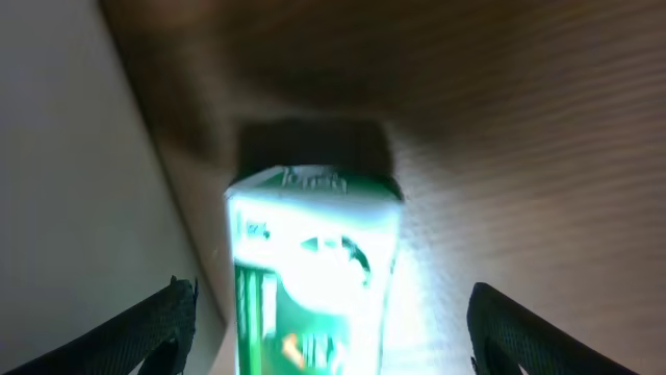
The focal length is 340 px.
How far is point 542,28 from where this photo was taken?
10.3cm

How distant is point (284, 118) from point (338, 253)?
5.0 cm

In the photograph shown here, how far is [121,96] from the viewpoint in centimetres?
11.2

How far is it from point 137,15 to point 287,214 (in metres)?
0.081

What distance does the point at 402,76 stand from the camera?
110 mm

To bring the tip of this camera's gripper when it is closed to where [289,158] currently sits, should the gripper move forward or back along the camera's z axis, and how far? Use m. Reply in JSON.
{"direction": "forward", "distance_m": 0.027}

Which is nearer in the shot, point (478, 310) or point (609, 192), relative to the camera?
point (478, 310)

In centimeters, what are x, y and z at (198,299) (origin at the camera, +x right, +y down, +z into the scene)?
(-5.4, 4.6, 13.7)

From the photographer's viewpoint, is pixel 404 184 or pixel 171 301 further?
pixel 404 184

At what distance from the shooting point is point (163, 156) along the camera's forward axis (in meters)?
0.125

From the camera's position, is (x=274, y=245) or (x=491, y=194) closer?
(x=274, y=245)

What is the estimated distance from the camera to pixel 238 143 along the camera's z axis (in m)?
0.121

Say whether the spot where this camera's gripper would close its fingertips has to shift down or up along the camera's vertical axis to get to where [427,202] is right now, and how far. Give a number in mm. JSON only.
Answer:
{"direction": "up", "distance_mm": 29}

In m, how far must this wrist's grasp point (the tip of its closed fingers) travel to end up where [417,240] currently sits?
0.052

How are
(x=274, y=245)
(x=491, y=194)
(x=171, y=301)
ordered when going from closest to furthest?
1. (x=171, y=301)
2. (x=274, y=245)
3. (x=491, y=194)

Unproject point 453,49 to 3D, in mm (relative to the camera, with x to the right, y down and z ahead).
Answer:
(39, -43, 107)

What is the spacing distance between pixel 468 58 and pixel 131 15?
110 mm

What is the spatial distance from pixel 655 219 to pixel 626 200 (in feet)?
0.045

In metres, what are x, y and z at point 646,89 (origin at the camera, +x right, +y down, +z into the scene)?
(0.102, -0.031, 0.108)

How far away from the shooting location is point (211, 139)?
121 millimetres

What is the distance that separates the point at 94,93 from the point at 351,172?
8.5 centimetres

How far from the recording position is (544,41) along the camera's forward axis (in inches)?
4.11

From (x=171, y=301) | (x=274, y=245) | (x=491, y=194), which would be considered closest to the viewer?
(x=171, y=301)

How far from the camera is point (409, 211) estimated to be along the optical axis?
0.127 m

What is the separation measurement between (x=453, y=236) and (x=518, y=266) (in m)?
0.030

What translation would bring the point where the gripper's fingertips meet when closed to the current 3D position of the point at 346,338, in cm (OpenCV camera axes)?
(0.6, 1.5, 1.7)

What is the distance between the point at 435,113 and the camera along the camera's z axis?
114 mm
